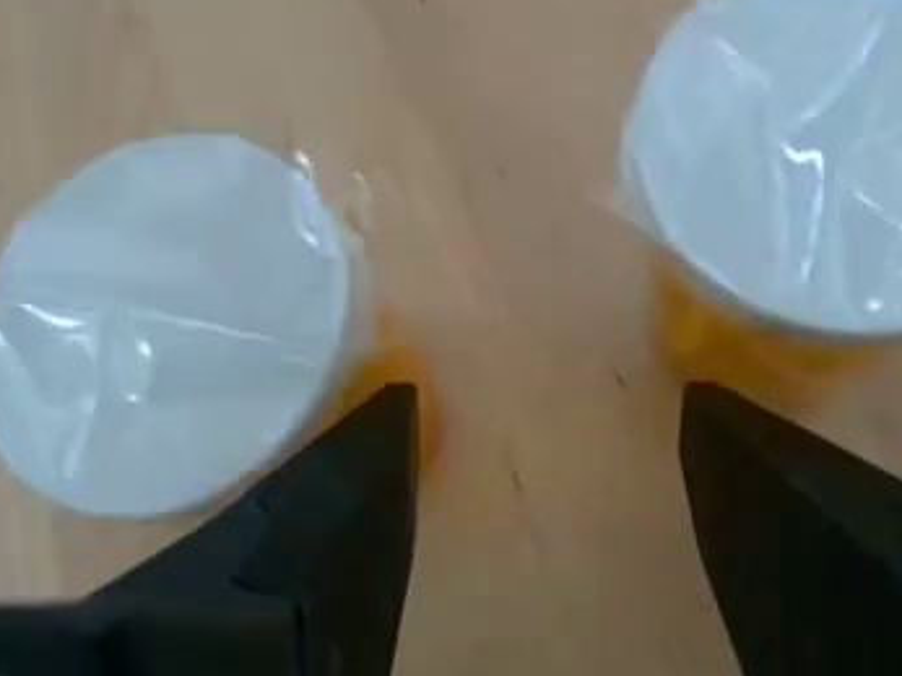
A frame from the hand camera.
Aligning with the white caps. Lateral correction? Vertical correction? Reply in plain English.
Just 2.7 cm to the right and 3.8 cm up.
I want to know how far the white caps is from the camera. Reply in plain English.
Its depth is about 8.6 cm.
